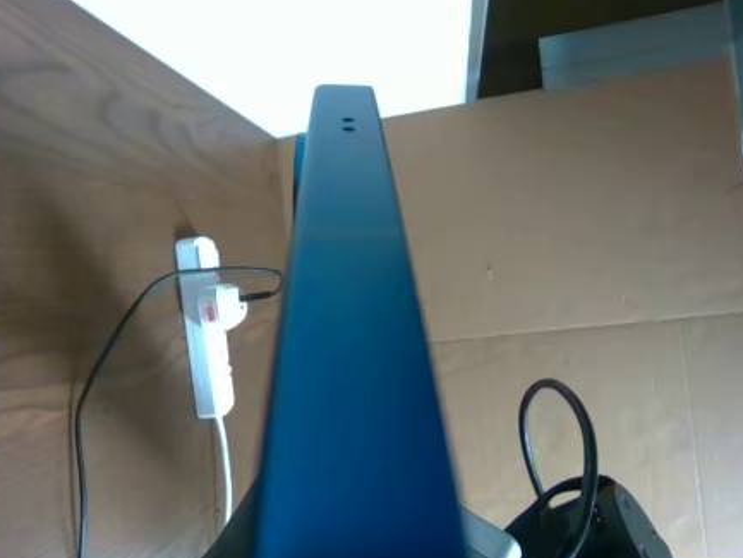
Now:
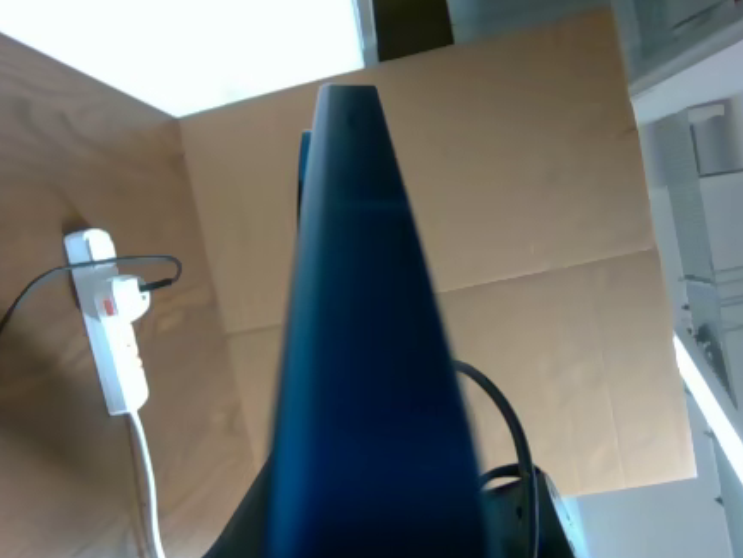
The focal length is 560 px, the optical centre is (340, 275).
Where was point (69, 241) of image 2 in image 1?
[180, 246]
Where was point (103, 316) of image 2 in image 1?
[204, 322]
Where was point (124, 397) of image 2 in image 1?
[213, 402]
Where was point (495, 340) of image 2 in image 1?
[575, 388]
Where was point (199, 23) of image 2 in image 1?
[320, 50]
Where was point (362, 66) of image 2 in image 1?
[463, 101]
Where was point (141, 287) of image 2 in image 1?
[241, 297]
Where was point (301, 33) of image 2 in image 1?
[411, 66]
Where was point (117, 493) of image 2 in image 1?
[198, 495]
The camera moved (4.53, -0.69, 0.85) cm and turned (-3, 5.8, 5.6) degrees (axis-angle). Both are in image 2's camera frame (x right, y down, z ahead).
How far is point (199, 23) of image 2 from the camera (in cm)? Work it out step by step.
Same point in image 1: (320, 50)
Lens distortion: small
Without the rotation = (320, 50) rotated by (3, -5.8, -5.6) degrees = (238, 18)
Shift in x = 238 − 199 = 39 px
Pixels from centre = 238 − 340 = -102 px
Depth = (focal length × move right − pixels from centre × move ahead) / shift = (560 × 4.53 − (-102) × 0.85) / 39 = (2536.8 − (-86.7)) / 39 = 2623.5 / 39 = 67.3 cm
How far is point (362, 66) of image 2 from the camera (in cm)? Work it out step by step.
Same point in image 1: (463, 101)
Lens distortion: small
Without the rotation = (463, 101) rotated by (3, -5.8, -5.6) degrees = (388, 63)
Shift in x = 388 − 362 = 26 px
Pixels from centre = 388 − 340 = 48 px
Depth = (focal length × move right − pixels from centre × move ahead) / shift = (560 × 4.53 − 48 × 0.85) / 26 = (2536.8 − 40.8) / 26 = 2496 / 26 = 96.0 cm
